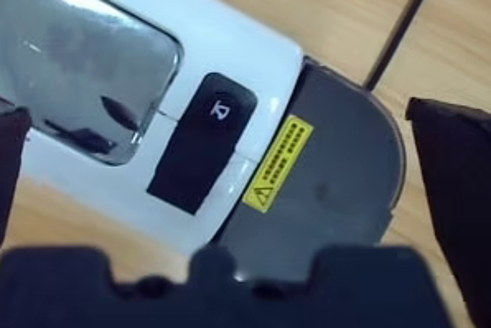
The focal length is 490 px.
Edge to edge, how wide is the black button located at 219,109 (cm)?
The black button located at 219,109 has a width of 2.1 centimeters.
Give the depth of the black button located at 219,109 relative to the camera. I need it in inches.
The distance between the lens and the black button located at 219,109 is 6.5 inches.
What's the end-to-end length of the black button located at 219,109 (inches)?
Taking its longest dimension, the black button located at 219,109 measures about 1.8 inches.
